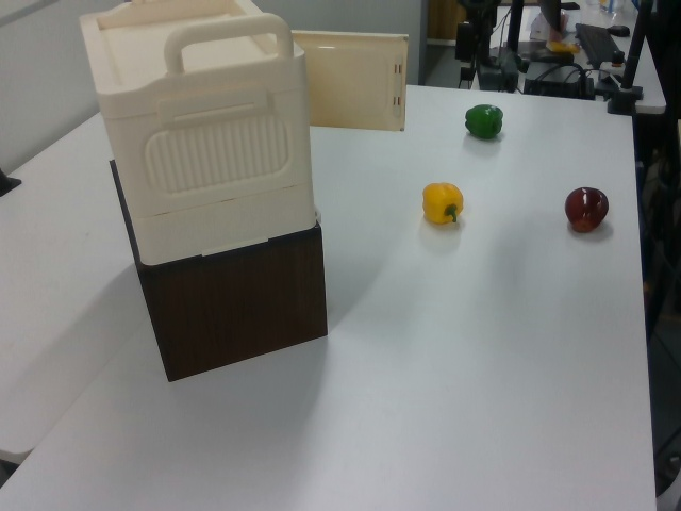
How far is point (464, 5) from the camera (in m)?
1.043
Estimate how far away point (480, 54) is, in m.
1.168
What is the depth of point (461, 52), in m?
1.077
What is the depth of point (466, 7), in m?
1.042
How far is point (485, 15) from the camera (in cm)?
107.8
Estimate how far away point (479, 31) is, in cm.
106.8
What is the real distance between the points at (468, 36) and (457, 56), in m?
0.038
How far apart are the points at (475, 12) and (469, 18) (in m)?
0.014
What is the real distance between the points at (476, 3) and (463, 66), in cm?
10.1
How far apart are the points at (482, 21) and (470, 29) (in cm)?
5.0
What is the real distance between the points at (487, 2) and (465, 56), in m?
0.088
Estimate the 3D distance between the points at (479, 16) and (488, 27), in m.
0.070
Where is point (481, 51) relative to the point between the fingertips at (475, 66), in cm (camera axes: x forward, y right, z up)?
2.3, 1.6, 3.4
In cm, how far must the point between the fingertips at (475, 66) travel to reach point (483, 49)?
4.5
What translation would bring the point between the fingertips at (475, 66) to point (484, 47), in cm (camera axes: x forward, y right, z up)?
1.6, 2.0, 3.9
